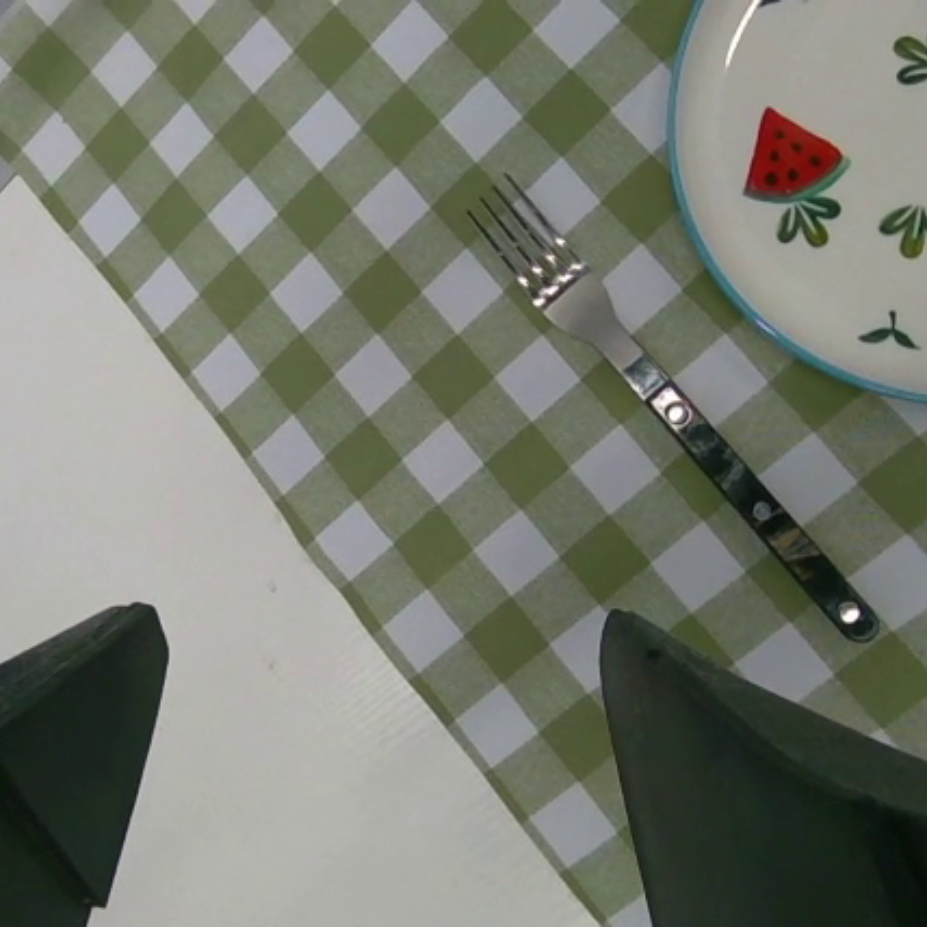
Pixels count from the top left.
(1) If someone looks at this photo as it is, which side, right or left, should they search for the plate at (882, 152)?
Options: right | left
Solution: right
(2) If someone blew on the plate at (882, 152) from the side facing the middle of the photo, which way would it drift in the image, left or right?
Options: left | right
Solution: right
